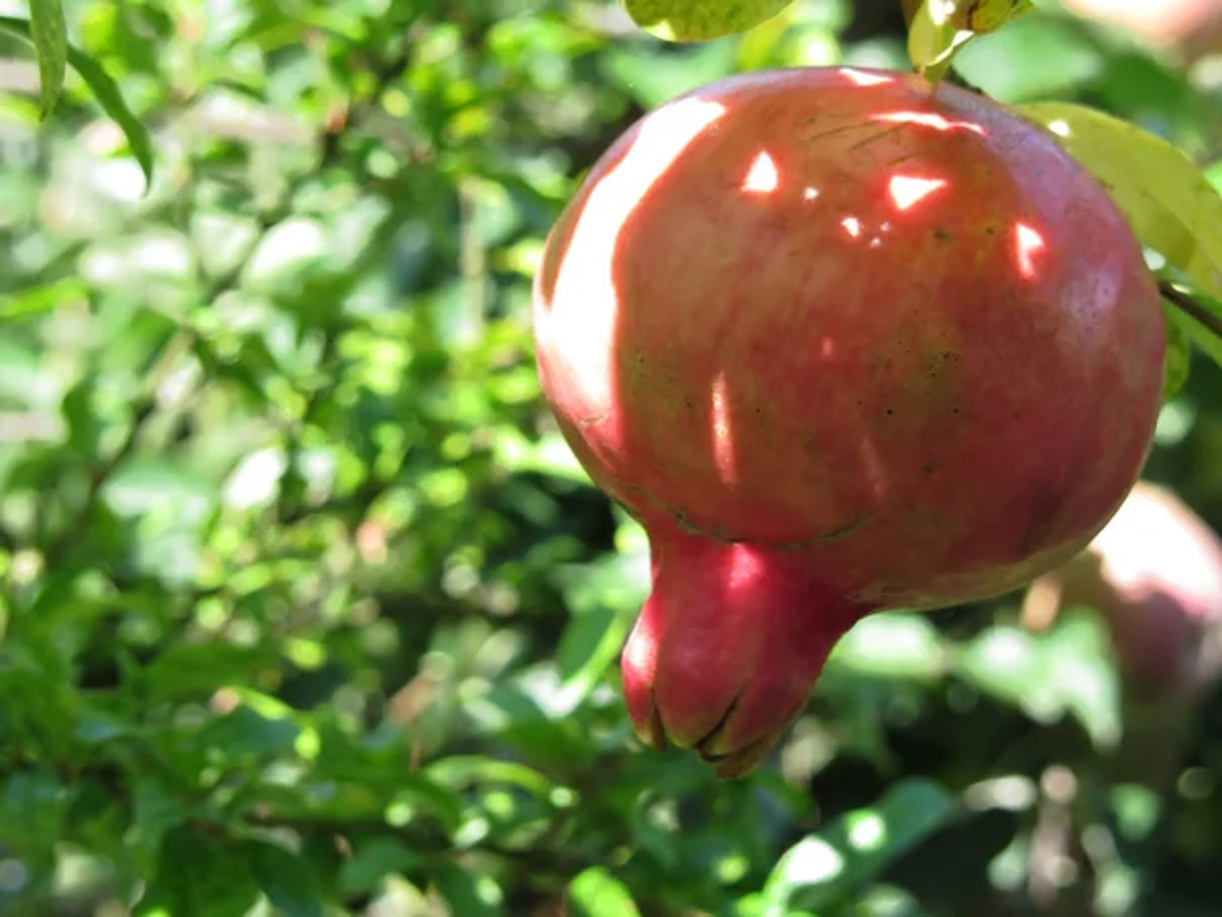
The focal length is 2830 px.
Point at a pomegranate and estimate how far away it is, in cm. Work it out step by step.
Pixel: (840, 373)
Edge pixels: (638, 728), (992, 104)
Size in the image = sqrt((992 - 638)**2 + (728 - 104)**2) = 717 px
True size ~ 9.8 cm
Depth = focal length * true size / size in the image = 2830 * 9.8 / 717 = 38.7 cm
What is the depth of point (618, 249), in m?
0.39
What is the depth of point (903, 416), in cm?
37.9
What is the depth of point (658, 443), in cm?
39.0
